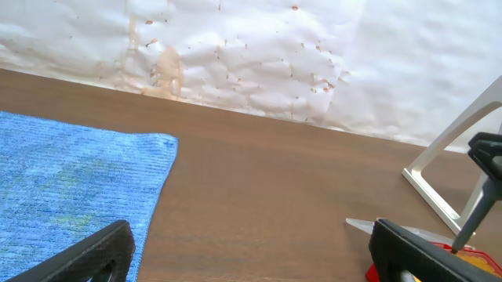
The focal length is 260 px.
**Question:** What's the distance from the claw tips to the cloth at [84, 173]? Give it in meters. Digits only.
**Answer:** 0.316

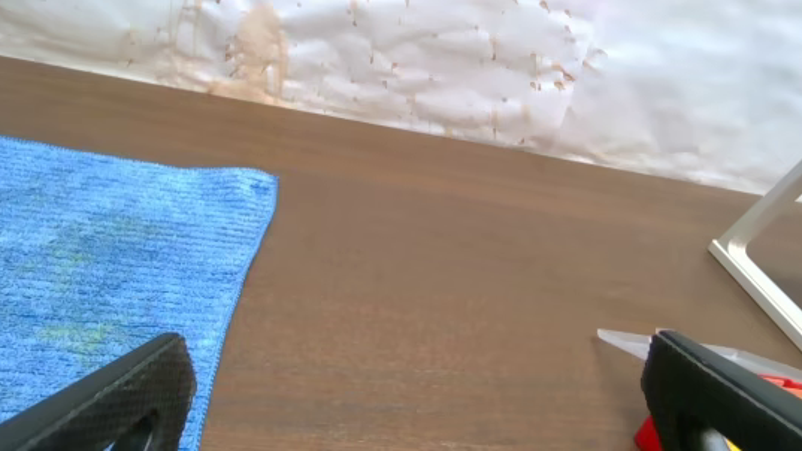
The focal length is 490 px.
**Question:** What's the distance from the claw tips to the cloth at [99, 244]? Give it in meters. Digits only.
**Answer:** 0.316

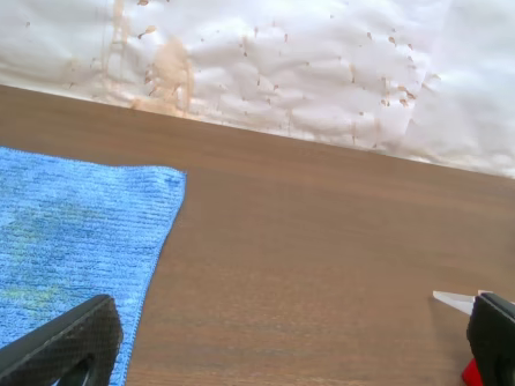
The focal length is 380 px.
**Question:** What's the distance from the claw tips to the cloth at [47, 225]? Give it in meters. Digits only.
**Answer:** 0.315

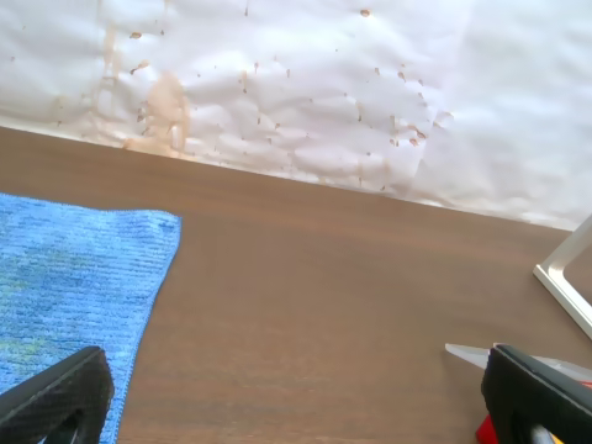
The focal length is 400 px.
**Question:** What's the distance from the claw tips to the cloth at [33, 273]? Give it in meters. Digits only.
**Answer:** 0.316

